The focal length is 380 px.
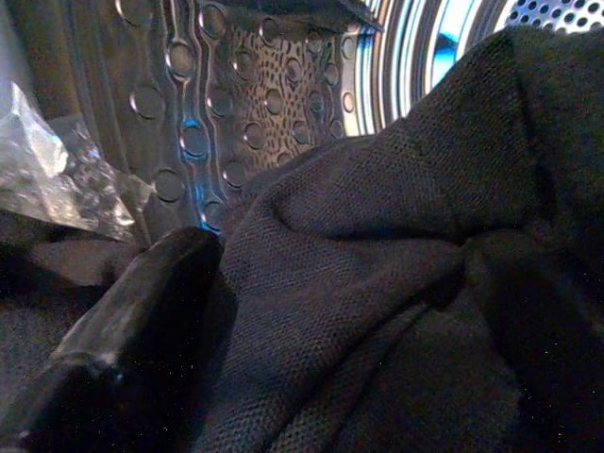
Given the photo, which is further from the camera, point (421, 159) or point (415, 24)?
point (415, 24)

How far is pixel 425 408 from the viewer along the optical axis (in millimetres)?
64

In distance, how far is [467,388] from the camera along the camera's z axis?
0.068 meters

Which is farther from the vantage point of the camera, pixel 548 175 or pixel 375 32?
pixel 375 32

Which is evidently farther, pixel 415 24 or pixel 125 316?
pixel 415 24

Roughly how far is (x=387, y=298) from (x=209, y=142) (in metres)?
0.246

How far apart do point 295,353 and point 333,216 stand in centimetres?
3.1

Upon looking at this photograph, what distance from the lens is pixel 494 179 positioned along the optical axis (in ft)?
0.260

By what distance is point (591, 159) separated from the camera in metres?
0.062

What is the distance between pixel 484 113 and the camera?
75 mm

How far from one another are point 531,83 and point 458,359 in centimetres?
5.2

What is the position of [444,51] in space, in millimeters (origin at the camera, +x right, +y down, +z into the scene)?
(169, -202, 451)

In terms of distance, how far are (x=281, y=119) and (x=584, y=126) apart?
337 mm

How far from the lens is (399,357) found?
2.67 inches

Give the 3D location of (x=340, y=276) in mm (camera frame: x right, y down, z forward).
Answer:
(7, 11, 74)

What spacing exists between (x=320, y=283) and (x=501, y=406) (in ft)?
0.126

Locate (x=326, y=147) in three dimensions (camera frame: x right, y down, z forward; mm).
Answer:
(7, -20, 104)

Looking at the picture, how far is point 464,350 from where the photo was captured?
0.072 meters

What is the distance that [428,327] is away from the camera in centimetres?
7.2

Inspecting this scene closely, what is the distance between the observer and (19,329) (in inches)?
2.92
